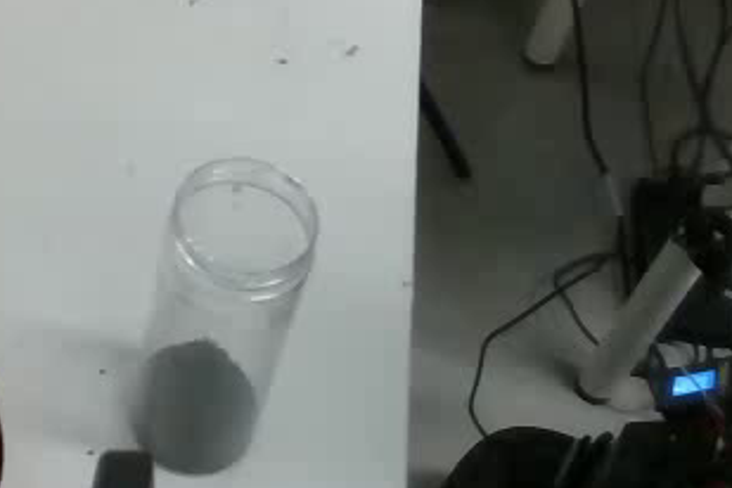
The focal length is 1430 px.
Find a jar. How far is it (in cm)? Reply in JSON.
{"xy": [240, 247], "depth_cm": 61.1}
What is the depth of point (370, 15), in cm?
92.7
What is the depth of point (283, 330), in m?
0.638
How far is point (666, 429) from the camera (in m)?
1.073
